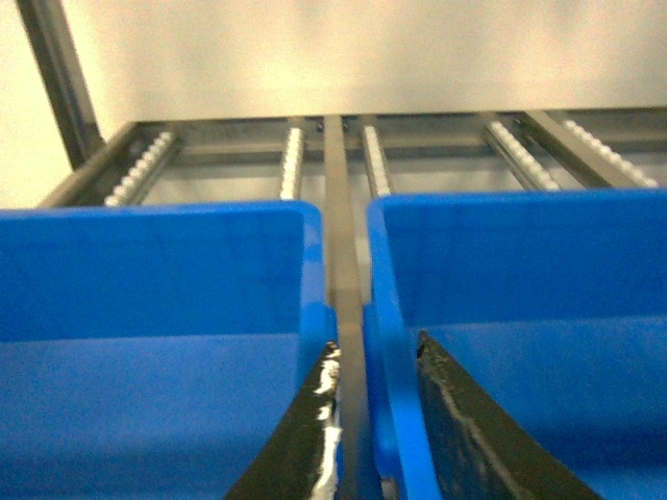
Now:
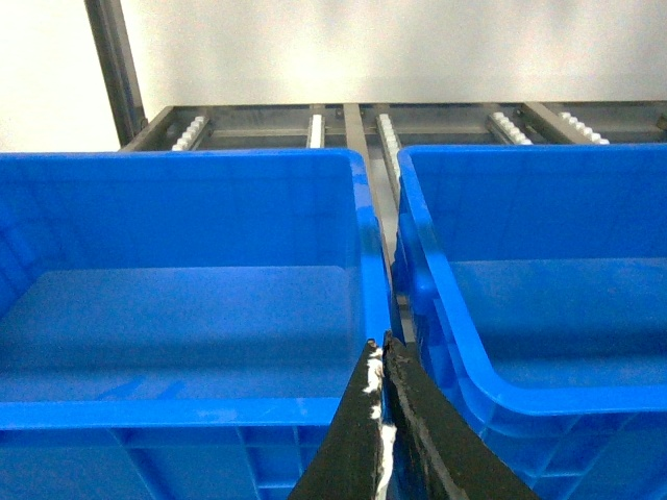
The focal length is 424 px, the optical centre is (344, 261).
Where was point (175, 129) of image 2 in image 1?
[140, 146]
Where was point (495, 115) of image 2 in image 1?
[492, 125]
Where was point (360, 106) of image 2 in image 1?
[342, 118]
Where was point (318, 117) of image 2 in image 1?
[296, 131]
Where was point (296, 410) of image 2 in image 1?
out of view
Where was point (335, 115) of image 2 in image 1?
[315, 127]
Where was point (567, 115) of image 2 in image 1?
[572, 124]
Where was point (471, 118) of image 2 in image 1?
[466, 128]
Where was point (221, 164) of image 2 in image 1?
[142, 224]
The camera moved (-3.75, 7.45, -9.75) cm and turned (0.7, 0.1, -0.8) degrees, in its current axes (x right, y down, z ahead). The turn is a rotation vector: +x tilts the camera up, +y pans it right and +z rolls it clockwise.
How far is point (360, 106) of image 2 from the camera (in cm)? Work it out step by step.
Match in image 1: (342, 118)
Lens distortion: small
Without the rotation = (342, 118) rotated by (-0.7, -0.1, 0.8) degrees = (343, 124)
Parallax in y = 124 - 106 = 18 px
Pixels from centre = 124 - 261 = -137 px
Depth = (focal length * move down - pixels from centre * move ahead) / parallax = (424 * 7.45 - (-137) * (-9.75)) / 18 = (3158.8 - 1335.75) / 18 = 1823.05 / 18 = 101.3 cm
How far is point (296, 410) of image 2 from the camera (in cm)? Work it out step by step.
Match in image 1: out of view, so can't triangulate
Estimated depth ~ 20.9 cm
